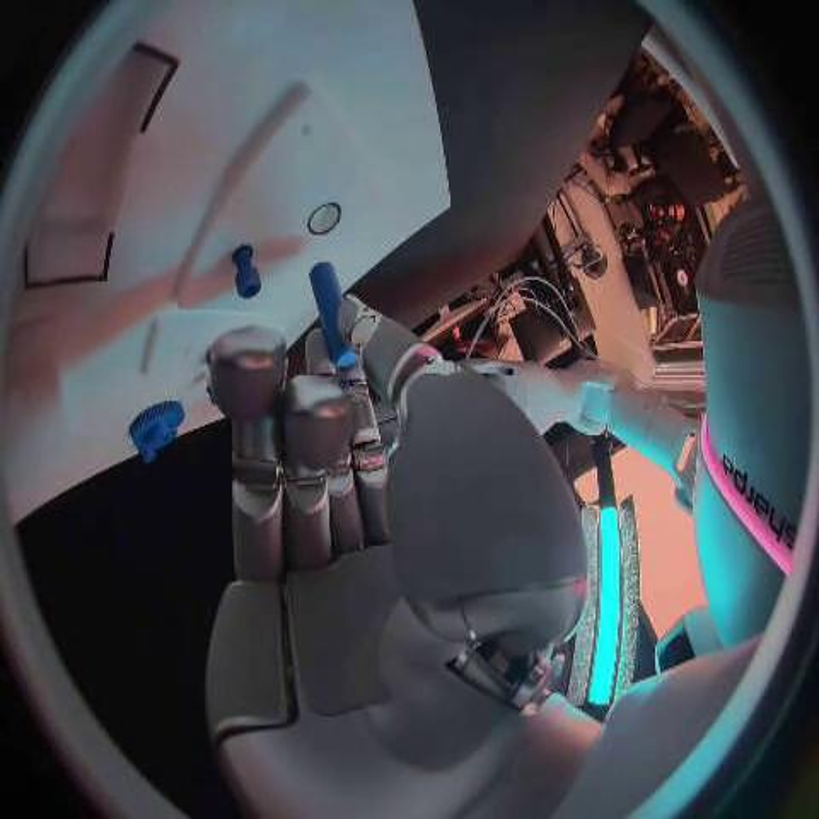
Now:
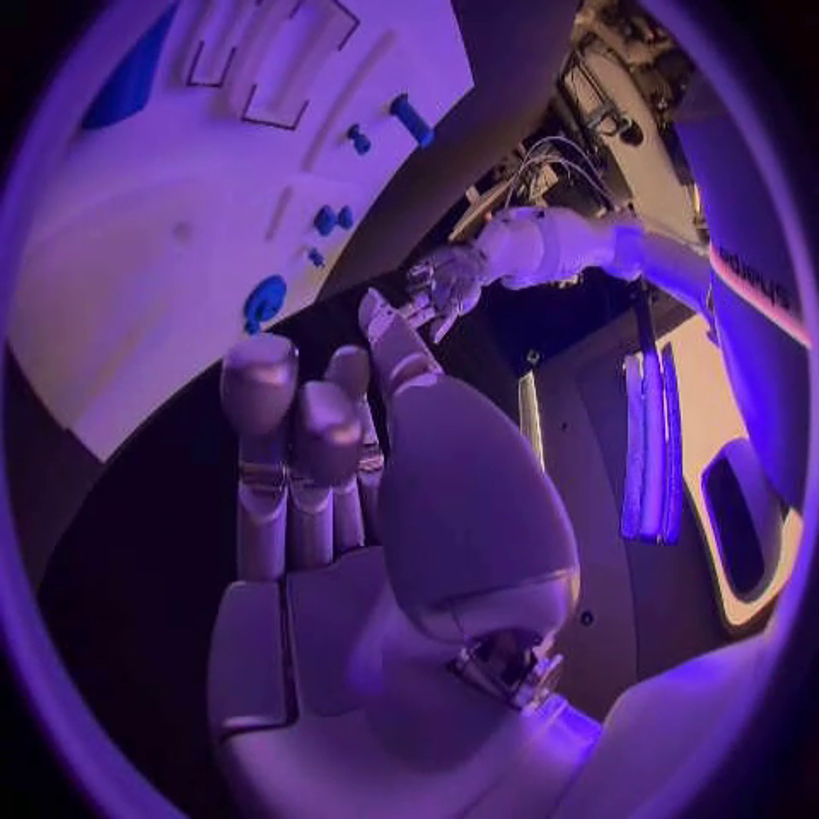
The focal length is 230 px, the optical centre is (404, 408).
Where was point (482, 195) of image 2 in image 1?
[452, 311]
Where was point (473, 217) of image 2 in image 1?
[442, 329]
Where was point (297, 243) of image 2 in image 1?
[191, 371]
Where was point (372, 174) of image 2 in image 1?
[295, 301]
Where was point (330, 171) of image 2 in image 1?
[216, 302]
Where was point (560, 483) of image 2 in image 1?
hidden
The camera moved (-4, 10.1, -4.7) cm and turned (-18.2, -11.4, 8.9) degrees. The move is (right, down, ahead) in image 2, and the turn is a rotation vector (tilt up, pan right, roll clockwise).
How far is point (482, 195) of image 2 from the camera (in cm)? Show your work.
Same point in image 1: (452, 311)
Lens distortion: too large to triangulate
Depth ≈ 130.7 cm
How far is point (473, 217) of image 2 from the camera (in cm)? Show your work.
Same point in image 1: (442, 329)
Lens distortion: too large to triangulate
Depth ≈ 144.9 cm
